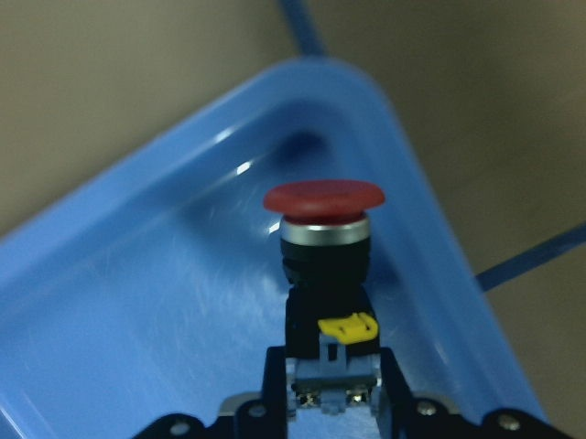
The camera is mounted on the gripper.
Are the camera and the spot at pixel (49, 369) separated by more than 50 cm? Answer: No.
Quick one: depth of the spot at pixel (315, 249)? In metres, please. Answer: About 0.138 m.
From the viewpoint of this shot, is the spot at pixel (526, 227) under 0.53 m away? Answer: Yes.
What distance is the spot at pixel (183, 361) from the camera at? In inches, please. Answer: About 9.2 in.
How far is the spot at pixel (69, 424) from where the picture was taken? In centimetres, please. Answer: About 24.2 cm.
